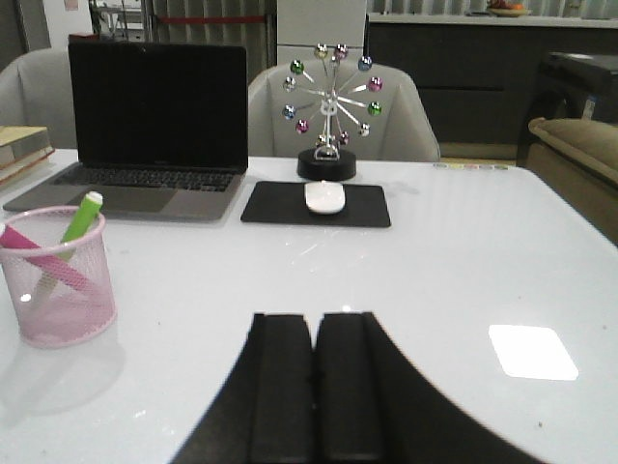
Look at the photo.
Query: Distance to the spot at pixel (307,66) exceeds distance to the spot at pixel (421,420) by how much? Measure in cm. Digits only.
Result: 99.9
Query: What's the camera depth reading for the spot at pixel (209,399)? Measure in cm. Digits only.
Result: 36.4
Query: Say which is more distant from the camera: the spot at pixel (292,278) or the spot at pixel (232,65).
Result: spot at pixel (232,65)
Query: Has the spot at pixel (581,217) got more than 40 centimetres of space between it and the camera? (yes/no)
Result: yes
